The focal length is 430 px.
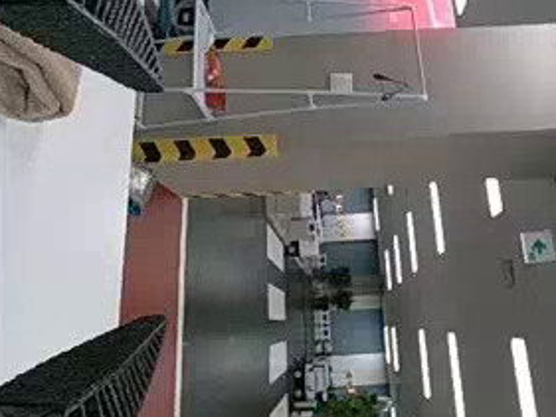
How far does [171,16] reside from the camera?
2624mm

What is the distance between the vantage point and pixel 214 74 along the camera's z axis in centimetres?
220.5

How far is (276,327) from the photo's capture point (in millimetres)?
7282

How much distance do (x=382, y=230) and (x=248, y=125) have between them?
919.7cm

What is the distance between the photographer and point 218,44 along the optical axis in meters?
2.50

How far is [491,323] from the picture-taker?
4378 mm

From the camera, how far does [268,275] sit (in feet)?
22.57

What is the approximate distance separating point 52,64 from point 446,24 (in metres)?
2.48

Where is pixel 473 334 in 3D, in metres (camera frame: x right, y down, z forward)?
(2.421, 1.574, 5.048)

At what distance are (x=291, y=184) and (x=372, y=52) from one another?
3.238 ft

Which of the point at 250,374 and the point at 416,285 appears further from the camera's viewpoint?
the point at 416,285

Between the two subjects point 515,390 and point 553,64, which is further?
point 515,390

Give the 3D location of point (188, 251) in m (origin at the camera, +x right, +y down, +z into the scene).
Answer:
(-0.662, 0.332, 3.402)

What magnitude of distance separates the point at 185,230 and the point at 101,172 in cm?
281.4

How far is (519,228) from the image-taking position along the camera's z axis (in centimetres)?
354.2

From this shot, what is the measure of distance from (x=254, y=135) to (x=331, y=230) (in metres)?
9.93

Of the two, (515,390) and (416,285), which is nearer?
(515,390)

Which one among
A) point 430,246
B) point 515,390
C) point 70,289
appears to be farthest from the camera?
point 430,246

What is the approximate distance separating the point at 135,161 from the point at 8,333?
6.992 feet

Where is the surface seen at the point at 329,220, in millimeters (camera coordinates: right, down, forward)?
(1486, 338, 12114)

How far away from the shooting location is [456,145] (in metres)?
2.28

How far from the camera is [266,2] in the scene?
8.254 feet

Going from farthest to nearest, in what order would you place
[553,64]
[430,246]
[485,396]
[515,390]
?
[430,246] > [485,396] > [515,390] > [553,64]
